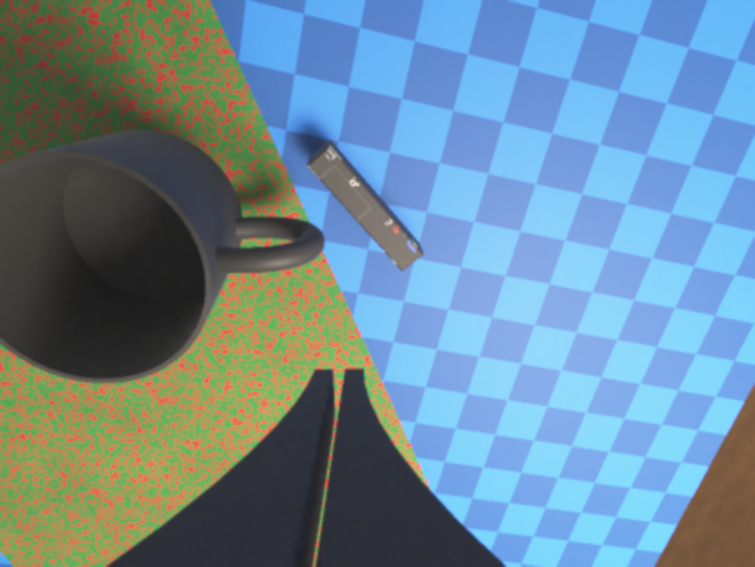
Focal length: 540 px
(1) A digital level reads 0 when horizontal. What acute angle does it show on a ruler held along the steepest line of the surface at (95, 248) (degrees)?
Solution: 0
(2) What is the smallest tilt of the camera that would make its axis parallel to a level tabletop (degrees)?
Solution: 68
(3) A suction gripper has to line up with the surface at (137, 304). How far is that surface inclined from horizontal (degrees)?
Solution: 88
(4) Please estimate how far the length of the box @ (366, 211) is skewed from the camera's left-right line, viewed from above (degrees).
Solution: 50
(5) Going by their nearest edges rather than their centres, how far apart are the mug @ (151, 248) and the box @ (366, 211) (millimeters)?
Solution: 16
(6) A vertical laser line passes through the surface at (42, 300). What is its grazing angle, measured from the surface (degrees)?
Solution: 1
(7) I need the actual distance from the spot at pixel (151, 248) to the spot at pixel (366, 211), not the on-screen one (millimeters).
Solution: 105
